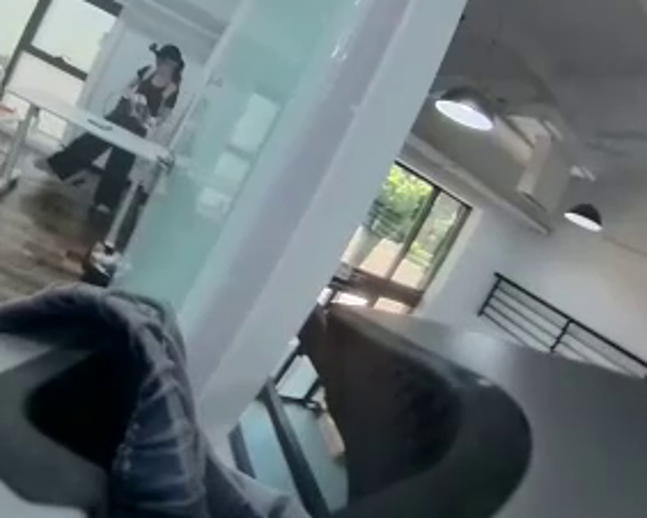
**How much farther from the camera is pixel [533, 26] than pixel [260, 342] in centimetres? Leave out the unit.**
184

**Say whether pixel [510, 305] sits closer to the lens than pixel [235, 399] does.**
no

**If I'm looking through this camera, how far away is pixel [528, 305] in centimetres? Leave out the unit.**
523

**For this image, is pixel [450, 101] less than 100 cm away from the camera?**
no

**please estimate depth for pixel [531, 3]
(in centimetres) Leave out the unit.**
218

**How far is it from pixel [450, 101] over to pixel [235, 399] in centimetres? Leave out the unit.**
267

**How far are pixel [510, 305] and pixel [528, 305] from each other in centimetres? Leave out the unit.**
30

